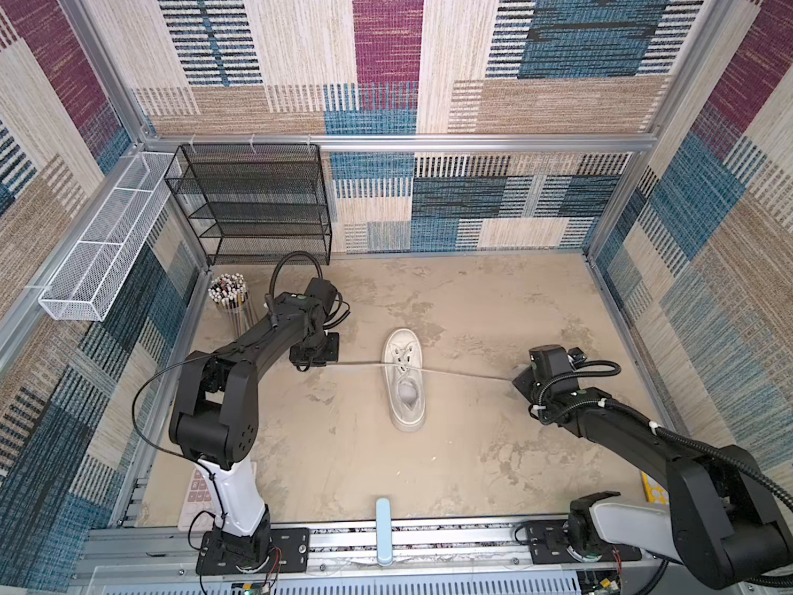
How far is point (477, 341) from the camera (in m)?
1.036
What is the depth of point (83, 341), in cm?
77.0
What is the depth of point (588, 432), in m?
0.617
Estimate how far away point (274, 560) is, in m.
0.735
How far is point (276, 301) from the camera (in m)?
0.684
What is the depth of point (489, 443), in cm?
87.2
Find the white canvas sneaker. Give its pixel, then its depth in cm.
(404, 368), 91.0 cm
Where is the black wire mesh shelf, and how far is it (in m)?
(253, 201), 1.114 m
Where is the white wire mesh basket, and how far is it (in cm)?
(93, 269), 74.1 cm
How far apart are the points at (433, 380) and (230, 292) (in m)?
0.507
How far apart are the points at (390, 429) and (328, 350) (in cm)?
22.7
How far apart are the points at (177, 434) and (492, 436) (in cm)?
63.7
